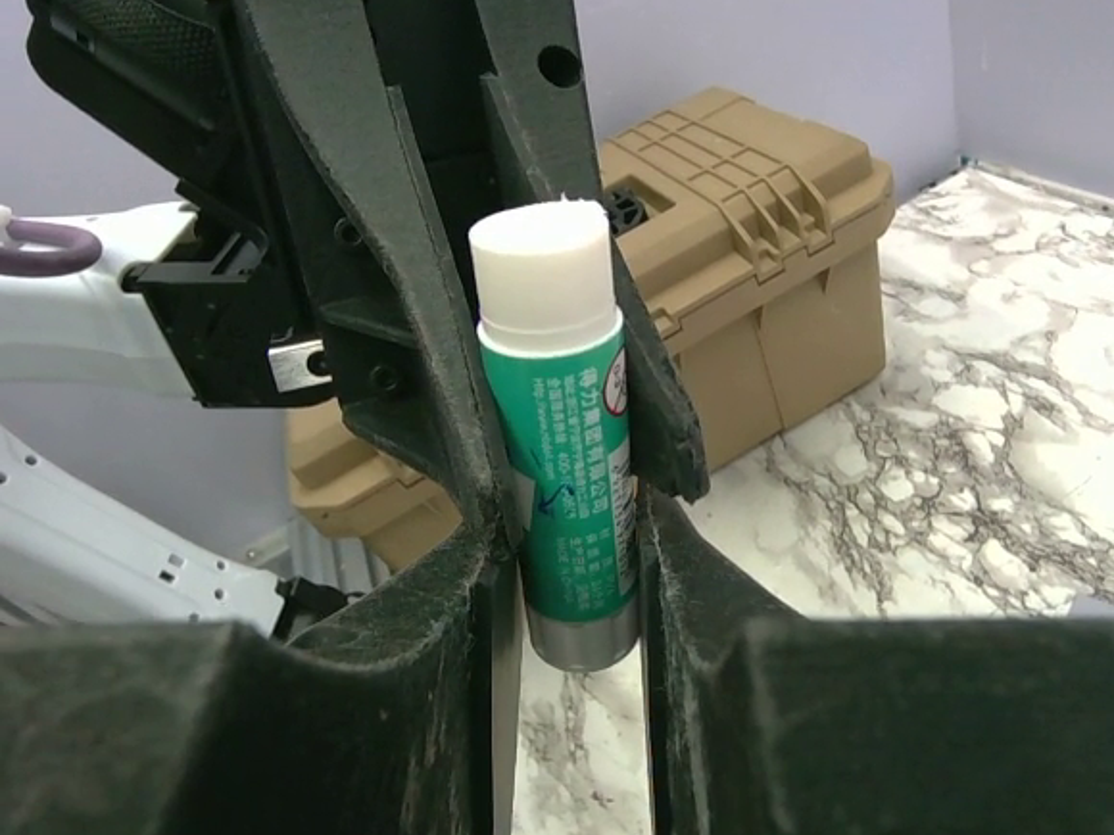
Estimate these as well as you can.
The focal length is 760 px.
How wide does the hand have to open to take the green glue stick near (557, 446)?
Somewhere near 0.6 in.

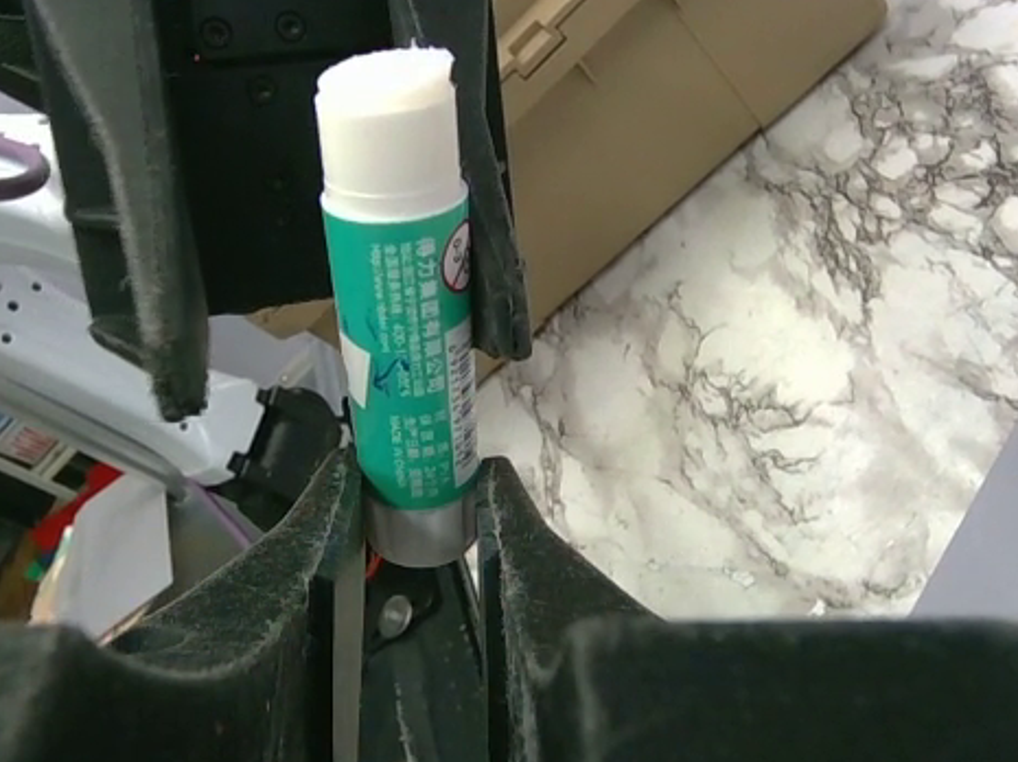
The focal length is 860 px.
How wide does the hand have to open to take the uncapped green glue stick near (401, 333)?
Somewhere near 0.7 in.

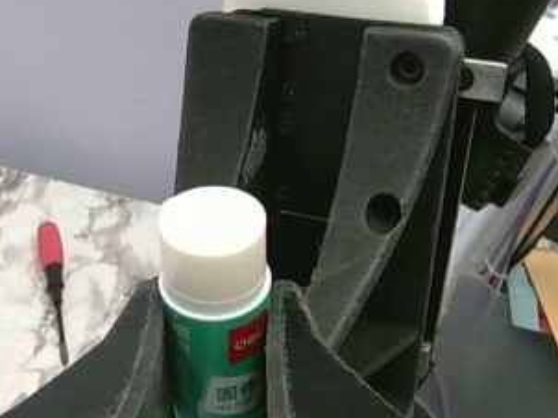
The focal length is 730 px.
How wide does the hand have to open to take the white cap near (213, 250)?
Somewhere near 0.7 in.

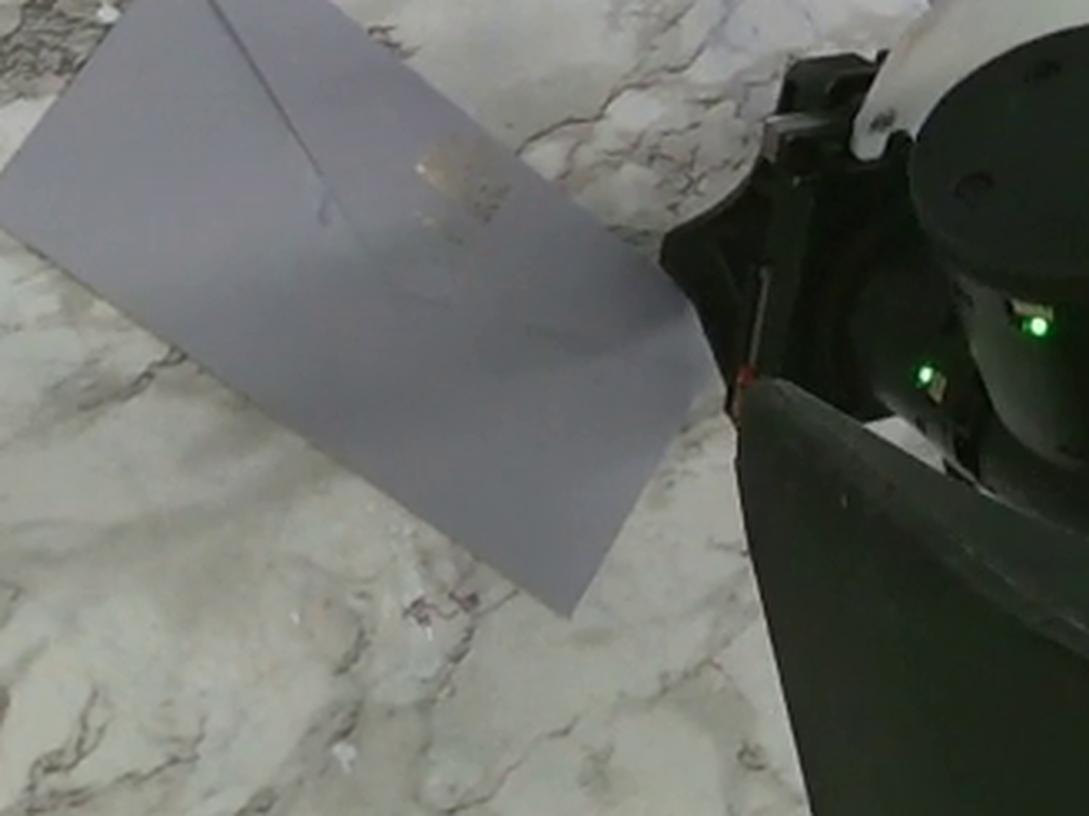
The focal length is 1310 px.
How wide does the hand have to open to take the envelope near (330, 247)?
Somewhere near 4.3 in.

